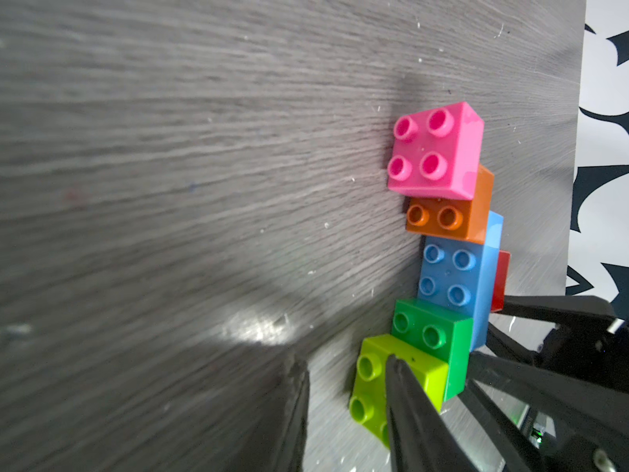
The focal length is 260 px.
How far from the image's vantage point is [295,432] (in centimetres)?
8.0

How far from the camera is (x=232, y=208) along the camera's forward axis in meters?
0.077

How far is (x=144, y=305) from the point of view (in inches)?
2.68

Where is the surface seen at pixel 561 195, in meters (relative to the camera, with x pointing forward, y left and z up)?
(0.342, -0.361, 0.055)

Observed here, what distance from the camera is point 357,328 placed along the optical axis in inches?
4.46

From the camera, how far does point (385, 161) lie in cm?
11.0

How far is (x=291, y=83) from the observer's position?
0.081m

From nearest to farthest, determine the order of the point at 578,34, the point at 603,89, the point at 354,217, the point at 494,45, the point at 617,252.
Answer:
the point at 354,217 → the point at 494,45 → the point at 578,34 → the point at 603,89 → the point at 617,252

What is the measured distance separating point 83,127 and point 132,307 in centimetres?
3.7

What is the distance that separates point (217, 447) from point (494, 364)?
0.108m

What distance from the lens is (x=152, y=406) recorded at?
0.072 metres

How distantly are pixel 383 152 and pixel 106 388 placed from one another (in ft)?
0.357

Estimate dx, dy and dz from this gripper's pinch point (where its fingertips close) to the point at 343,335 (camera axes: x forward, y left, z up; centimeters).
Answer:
(1.3, -0.1, 0.9)

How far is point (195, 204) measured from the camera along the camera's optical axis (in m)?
0.071

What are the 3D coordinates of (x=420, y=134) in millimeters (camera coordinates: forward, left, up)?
(99, -43, 38)

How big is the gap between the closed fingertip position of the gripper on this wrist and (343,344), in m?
0.014

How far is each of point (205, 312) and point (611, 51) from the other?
2.092 ft

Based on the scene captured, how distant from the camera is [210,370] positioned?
79 mm

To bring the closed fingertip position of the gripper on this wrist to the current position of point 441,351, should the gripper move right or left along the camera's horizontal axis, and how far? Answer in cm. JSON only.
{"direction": "right", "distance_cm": 4.1}

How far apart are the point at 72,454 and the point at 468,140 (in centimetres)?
13.7

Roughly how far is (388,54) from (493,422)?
0.517 feet

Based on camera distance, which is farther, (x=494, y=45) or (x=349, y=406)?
(x=494, y=45)

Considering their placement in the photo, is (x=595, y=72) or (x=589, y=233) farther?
(x=589, y=233)

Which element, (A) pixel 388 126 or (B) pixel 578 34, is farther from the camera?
(B) pixel 578 34

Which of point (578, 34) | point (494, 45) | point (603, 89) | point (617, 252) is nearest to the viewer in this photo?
point (494, 45)

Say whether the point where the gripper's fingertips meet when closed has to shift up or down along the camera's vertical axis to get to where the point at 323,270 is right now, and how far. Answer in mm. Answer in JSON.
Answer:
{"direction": "up", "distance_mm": 36}

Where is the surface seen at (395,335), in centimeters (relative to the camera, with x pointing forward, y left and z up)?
(12.2, -3.9, -4.3)
